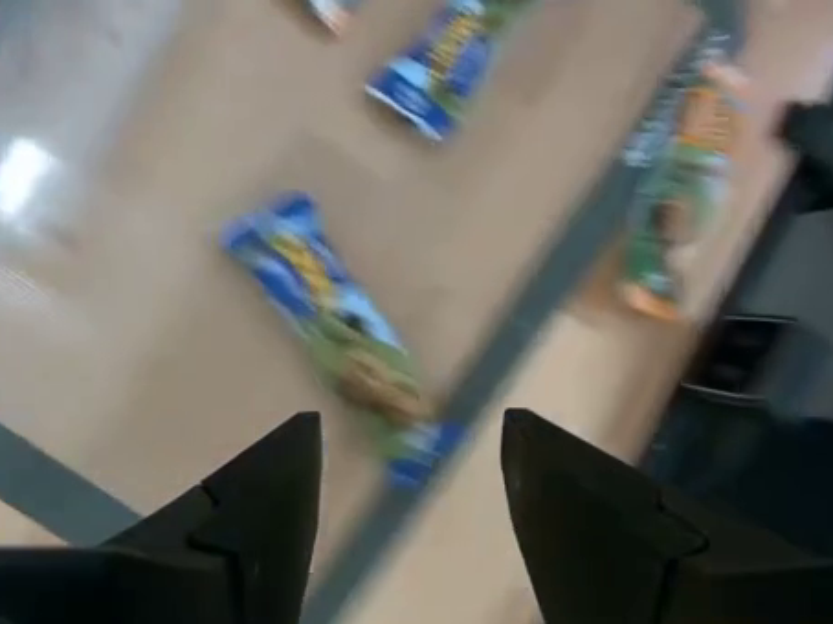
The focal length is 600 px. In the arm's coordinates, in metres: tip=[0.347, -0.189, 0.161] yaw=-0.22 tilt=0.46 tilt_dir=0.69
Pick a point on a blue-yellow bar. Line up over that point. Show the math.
Blue-yellow bar: pixel (334, 345)
Spot straight below the gripper: (278, 382)
Error right in the picture ≈ 0.022 m
Error up in the picture ≈ 0.016 m
Picture right, in the arm's axes = (cos(yaw), sin(yaw)) = (cos(-0.22), sin(-0.22)) = (0.976, -0.218)
Picture up, in the arm's axes = (-sin(yaw), cos(yaw)) = (0.218, 0.976)
Move = error right × picture right + error up × picture up = 0.022 × (0.976, -0.218) + 0.016 × (0.218, 0.976) = (0.025, 0.011) m
Target = tip + move = (0.347, -0.189) + (0.025, 0.011) = (0.372, -0.178) m
Length of the move = √(0.025² + 0.011²) = 0.027 m
Already lined up (within 0.02 m)? 0.027 ≥ 0.02, so no
